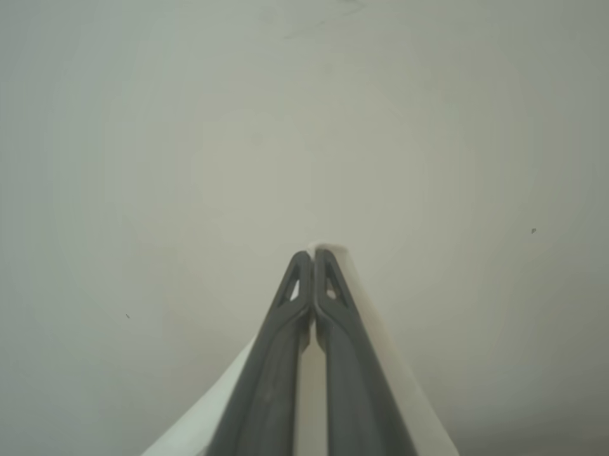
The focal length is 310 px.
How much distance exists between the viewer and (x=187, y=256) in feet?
1.485

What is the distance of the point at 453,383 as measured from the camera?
1.303 ft

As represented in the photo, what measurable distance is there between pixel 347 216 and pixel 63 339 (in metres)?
0.531

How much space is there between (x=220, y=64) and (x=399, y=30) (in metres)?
0.225

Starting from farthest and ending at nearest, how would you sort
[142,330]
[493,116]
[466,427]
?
[142,330] → [466,427] → [493,116]

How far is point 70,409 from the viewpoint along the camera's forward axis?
22.08 inches

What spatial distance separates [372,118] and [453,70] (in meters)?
0.103

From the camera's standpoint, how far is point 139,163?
464 mm

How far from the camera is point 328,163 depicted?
409 millimetres

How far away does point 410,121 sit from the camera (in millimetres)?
378

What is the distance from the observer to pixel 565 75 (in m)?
0.327

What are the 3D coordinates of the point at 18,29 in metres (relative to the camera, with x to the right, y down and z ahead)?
(-0.409, -0.285, 0.465)

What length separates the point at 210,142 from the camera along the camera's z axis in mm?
440

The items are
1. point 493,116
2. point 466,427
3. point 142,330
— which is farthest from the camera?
point 142,330

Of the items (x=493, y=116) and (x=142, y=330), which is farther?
(x=142, y=330)

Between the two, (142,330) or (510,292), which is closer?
(510,292)

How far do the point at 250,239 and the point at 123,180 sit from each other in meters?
0.212

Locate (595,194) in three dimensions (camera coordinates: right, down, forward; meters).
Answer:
(0.346, -0.041, 0.341)

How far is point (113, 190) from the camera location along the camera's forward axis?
1.559ft

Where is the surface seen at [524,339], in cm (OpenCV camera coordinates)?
(28.4, 14.4, 36.7)

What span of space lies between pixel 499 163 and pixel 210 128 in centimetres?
37.3

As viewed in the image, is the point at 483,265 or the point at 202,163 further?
the point at 202,163

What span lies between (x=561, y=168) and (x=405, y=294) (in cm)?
23.8
